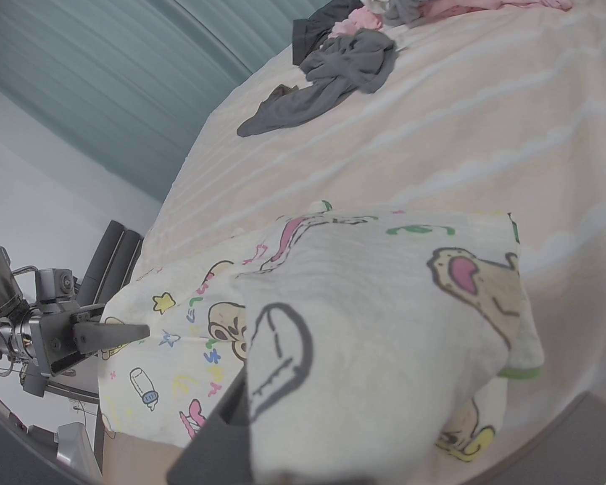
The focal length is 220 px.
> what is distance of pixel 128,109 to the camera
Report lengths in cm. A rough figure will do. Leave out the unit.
120
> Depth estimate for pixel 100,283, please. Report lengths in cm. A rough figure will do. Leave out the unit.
134
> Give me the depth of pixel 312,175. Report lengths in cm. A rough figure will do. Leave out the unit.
25
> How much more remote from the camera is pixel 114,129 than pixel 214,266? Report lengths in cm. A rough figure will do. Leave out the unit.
109
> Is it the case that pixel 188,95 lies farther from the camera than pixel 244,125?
Yes
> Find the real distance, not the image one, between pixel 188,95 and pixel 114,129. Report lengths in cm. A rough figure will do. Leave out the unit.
79
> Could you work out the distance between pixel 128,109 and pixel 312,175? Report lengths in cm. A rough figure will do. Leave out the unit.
193
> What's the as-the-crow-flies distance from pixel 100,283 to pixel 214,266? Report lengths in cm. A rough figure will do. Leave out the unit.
198
